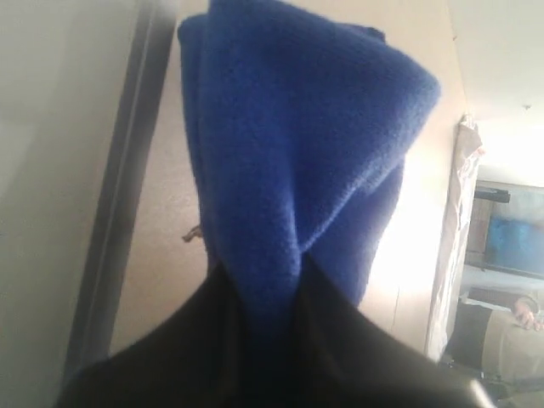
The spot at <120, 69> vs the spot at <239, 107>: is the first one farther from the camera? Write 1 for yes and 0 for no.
1
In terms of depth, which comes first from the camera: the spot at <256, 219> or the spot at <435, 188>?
spot at <256, 219>
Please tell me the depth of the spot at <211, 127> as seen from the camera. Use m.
0.100
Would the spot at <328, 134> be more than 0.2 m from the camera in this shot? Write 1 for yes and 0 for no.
0
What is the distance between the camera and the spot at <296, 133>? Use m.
0.104
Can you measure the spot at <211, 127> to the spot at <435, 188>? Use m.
0.667
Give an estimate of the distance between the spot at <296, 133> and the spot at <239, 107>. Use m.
0.016
